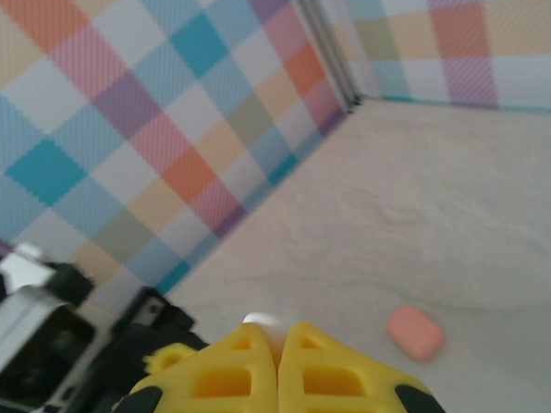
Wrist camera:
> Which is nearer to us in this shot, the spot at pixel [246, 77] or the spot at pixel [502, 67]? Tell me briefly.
the spot at pixel [502, 67]
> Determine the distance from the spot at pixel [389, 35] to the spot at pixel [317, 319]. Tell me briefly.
Estimated: 53.3 centimeters.
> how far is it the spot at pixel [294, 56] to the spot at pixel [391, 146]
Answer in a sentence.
It's about 29.9 centimeters.
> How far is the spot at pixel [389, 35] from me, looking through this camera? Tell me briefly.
Estimated at 68.1 centimeters.
